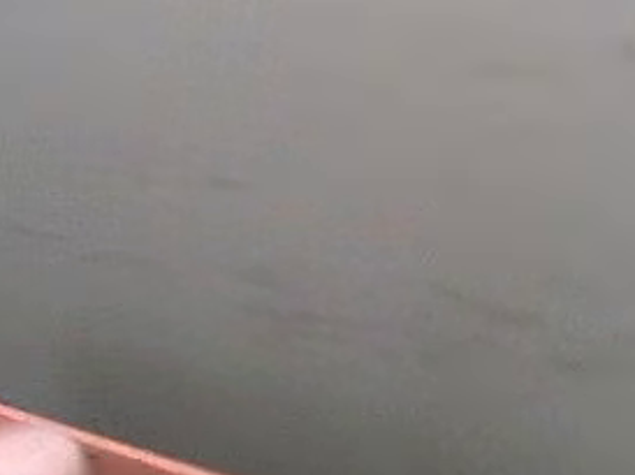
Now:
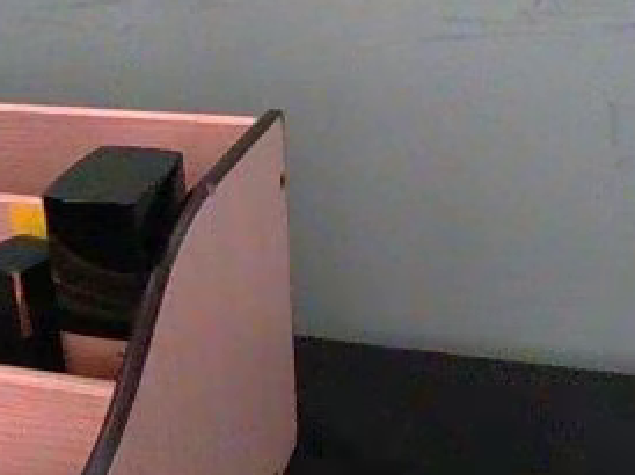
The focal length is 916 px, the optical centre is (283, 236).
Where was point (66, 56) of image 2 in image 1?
[279, 378]
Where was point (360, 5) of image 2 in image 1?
[594, 394]
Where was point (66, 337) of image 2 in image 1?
out of view
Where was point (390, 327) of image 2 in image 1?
out of view
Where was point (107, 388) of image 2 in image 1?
out of view
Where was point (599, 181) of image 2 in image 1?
out of view
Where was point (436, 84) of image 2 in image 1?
out of view
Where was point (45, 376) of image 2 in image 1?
out of view
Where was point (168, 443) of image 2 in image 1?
out of view
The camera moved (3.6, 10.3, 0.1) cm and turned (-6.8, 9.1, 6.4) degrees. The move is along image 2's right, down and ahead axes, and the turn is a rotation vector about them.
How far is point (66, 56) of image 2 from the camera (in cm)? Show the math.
Match in image 1: (279, 378)
Lens distortion: small
Without the rotation = (279, 378) rotated by (6.8, -9.1, -6.4) degrees = (143, 277)
Parallax in y = 277 - 56 = 221 px
Pixels from centre = 277 - 236 = 41 px
Depth = (focal length · move down - pixels from centre · move ahead) / parallax = (916 · 10.3 - 41 · 0.1) / 221 = (9434.8 - 4.1) / 221 = 9430.7 / 221 = 42.7 cm
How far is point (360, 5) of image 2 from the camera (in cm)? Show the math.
Match in image 1: (594, 394)
Lens distortion: small
Without the rotation = (594, 394) rotated by (6.8, -9.1, -6.4) degrees = (445, 254)
Parallax in y = 254 - 5 = 249 px
Pixels from centre = 254 - 236 = 18 px
Depth = (focal length · move down - pixels from centre · move ahead) / parallax = (916 · 10.3 - 18 · 0.1) / 249 = (9434.8 - 1.8) / 249 = 9433 / 249 = 37.9 cm
